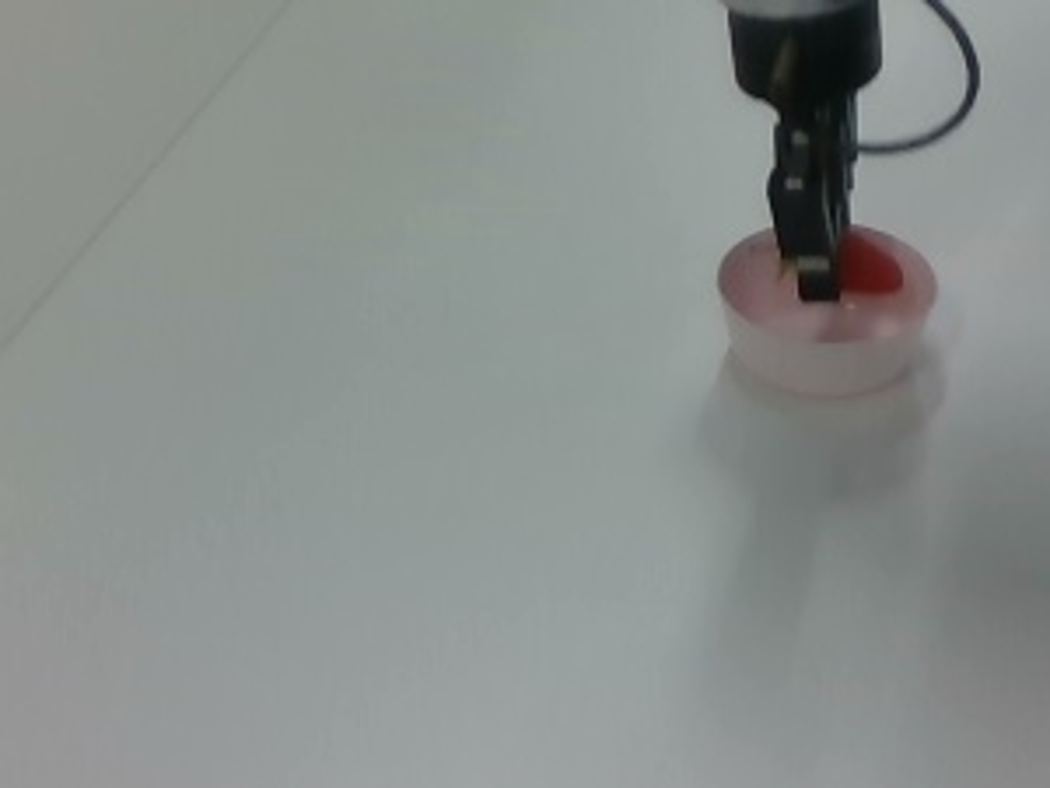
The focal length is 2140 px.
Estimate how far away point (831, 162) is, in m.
1.099
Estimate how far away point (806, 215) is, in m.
1.070
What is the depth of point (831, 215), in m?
1.104
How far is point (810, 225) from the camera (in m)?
1.076
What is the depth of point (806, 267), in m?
1.122
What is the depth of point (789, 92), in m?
1.062
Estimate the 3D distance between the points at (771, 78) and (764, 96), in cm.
1.2
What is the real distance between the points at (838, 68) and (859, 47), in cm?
1.4
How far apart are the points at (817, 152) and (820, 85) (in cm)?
3.5
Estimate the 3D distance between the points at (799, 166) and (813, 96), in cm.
3.5
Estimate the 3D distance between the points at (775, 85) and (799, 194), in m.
0.056
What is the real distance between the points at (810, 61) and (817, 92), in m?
0.018
